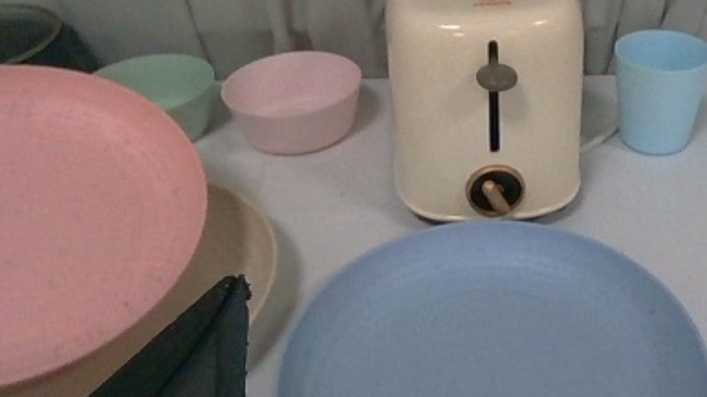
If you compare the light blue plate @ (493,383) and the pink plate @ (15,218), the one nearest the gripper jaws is the light blue plate.
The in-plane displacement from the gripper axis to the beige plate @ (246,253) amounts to 15.0 cm to the left and 25.3 cm down.
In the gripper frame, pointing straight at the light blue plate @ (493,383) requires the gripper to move down.
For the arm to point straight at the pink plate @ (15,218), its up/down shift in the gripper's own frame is 19.1 cm down.
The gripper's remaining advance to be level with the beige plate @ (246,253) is 29.9 cm.
